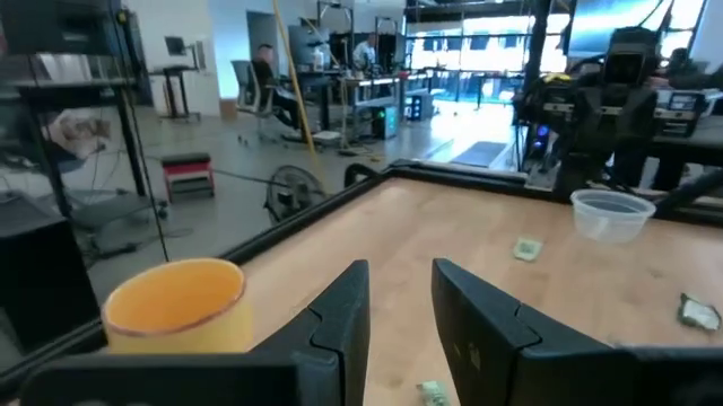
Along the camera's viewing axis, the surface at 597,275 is 45cm out.
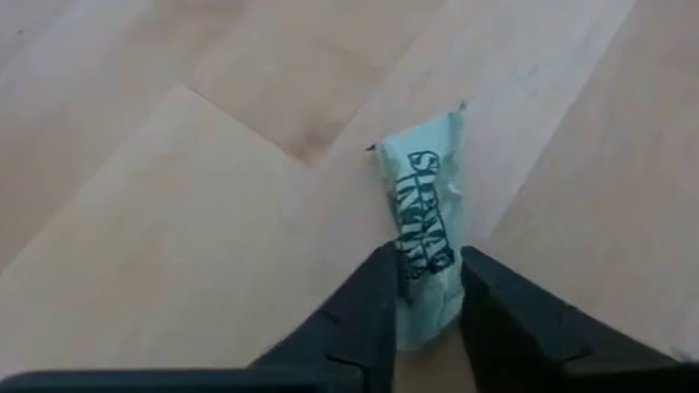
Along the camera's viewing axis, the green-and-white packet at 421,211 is 10cm out.
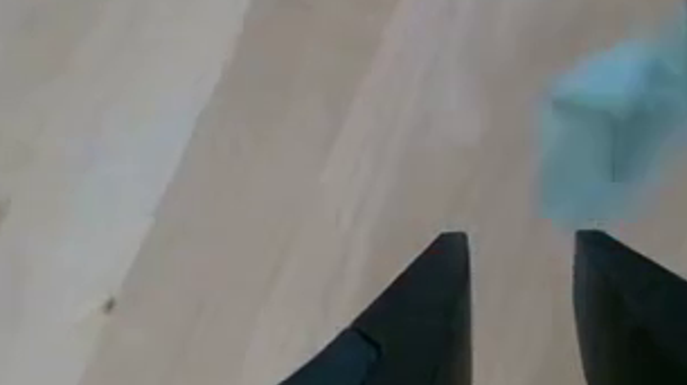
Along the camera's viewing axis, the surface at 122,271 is 26cm out.
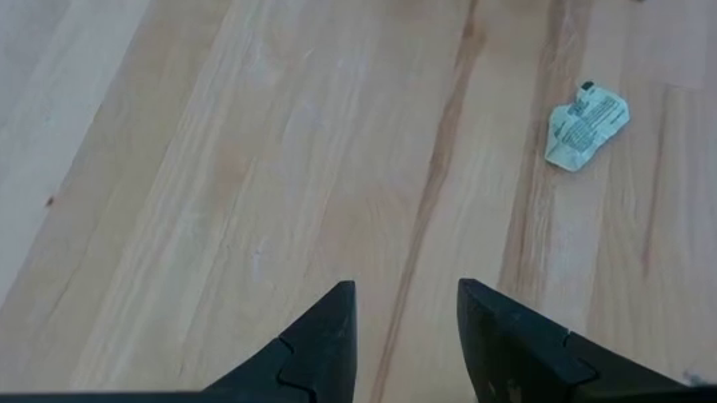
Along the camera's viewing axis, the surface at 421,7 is 26cm out.
